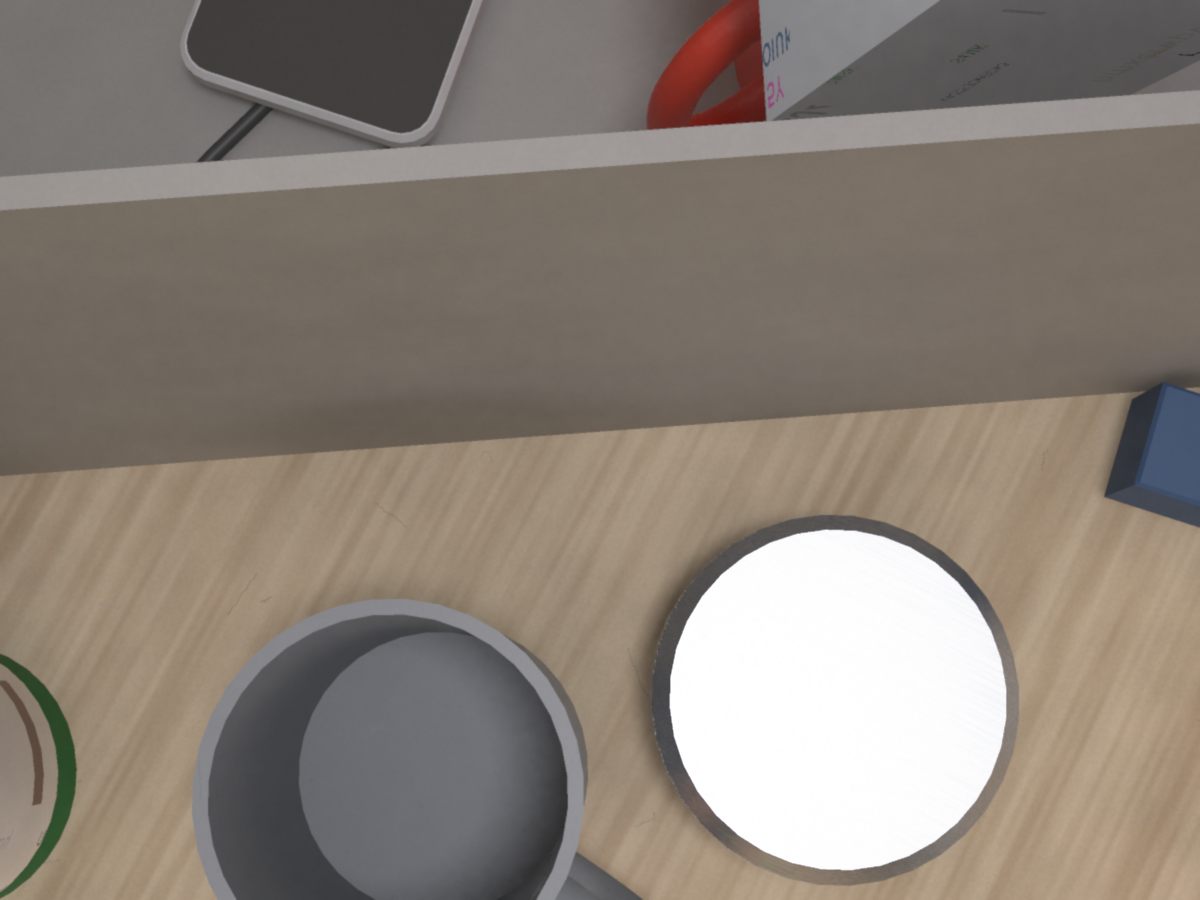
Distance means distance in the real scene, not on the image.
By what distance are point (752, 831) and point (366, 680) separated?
10.3cm

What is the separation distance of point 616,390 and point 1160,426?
134 mm

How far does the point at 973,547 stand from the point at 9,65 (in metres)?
0.279

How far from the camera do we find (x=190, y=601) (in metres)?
0.426

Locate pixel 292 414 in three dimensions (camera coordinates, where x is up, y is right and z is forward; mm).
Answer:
(8, -68, 374)

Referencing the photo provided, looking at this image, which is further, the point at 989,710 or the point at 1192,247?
the point at 989,710

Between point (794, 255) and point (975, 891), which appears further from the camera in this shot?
point (975, 891)

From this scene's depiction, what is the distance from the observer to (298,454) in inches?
16.97

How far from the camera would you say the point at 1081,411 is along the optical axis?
432 mm

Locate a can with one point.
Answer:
(834,700)

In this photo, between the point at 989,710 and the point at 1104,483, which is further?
the point at 1104,483

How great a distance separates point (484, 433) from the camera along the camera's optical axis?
0.420 m

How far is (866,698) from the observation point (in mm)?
388

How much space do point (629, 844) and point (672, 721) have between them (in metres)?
0.047

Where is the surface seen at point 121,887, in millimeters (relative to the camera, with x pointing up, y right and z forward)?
(-107, -117, 416)

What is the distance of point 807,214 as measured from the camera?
0.243m

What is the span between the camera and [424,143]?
433 millimetres

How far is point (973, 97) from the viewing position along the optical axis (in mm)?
298
